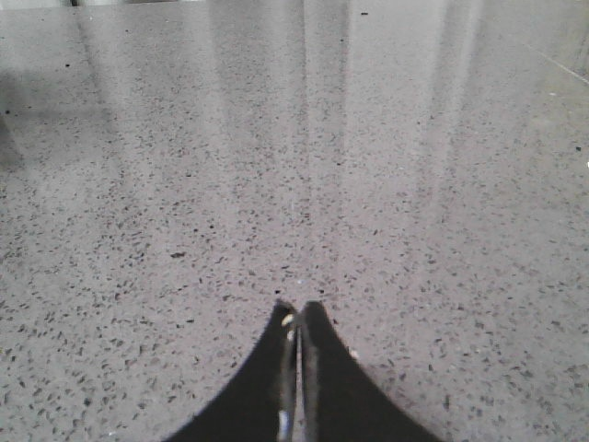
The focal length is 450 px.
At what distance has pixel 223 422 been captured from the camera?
67 mm

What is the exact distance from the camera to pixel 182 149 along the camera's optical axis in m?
0.275

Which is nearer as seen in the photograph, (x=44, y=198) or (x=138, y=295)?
(x=138, y=295)

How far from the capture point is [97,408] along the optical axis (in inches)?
5.59

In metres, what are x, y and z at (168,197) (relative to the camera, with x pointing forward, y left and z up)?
(0.234, 0.067, 0.007)

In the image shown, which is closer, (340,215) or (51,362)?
(51,362)

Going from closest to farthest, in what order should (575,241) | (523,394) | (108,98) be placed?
(523,394)
(575,241)
(108,98)

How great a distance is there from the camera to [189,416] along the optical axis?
0.139m

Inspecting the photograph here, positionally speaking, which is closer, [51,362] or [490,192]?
[51,362]

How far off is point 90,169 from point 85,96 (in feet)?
0.379

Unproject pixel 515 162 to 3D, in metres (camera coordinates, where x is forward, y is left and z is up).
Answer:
(0.257, -0.123, 0.028)

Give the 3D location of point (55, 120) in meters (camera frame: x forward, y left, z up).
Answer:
(0.309, 0.165, 0.062)

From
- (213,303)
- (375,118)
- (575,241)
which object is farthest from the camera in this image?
(375,118)

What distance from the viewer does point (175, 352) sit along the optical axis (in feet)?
0.519

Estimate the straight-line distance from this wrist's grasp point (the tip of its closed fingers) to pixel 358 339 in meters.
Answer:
0.050

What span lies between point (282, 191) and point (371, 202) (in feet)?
0.153

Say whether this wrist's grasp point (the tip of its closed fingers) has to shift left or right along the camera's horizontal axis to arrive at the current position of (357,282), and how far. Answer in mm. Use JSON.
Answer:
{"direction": "right", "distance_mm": 24}

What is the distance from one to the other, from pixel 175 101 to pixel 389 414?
0.306 meters

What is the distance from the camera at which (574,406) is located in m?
0.140

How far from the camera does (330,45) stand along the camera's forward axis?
1.433 ft

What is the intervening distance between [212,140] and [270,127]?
4.0cm

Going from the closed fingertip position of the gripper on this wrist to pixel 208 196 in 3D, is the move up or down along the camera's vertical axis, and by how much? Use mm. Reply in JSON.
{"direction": "up", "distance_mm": 40}

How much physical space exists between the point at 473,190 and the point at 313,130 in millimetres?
109

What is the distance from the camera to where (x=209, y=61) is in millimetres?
404

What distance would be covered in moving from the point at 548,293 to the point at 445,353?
5.4 cm

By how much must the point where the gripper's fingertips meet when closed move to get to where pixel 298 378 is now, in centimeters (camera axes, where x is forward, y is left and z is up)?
(0.3, 0.1, -1.3)

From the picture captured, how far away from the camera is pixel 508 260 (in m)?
0.193
